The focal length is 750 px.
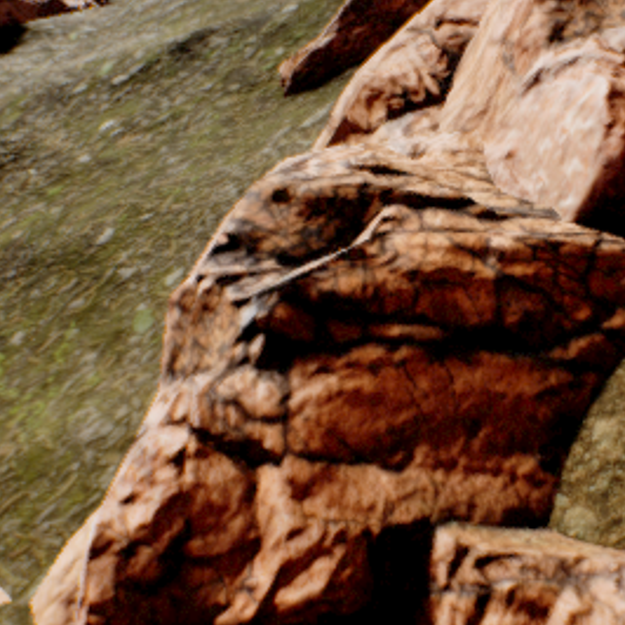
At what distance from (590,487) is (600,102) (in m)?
11.5

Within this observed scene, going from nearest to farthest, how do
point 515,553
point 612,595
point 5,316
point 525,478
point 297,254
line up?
1. point 612,595
2. point 515,553
3. point 525,478
4. point 297,254
5. point 5,316

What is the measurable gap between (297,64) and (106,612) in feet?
115

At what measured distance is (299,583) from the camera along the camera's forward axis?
17367 millimetres

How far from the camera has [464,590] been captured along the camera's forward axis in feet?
54.0

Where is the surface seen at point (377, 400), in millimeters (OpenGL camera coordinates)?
(1722, -2138, -18920)

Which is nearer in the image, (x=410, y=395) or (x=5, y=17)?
(x=410, y=395)

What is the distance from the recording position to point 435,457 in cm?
1841

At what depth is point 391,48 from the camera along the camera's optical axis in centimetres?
3581

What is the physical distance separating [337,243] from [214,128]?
84.6 feet

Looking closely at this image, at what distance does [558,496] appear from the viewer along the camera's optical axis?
18.0 meters

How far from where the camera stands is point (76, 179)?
158 feet

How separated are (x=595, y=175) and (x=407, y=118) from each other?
13.2 m

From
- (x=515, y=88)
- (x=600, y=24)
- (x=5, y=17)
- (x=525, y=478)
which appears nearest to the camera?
(x=525, y=478)

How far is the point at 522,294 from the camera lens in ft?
65.8

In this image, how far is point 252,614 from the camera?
17871 millimetres

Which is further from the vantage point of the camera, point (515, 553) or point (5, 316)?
point (5, 316)

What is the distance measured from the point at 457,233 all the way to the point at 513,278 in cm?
219

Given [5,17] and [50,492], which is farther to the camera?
[5,17]

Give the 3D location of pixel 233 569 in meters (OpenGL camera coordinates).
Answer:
(-1.57, -5.82, -18.60)

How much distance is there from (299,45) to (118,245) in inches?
748

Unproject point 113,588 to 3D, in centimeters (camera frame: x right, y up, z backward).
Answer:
(-413, -606, -1874)

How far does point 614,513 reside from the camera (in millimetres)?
16902
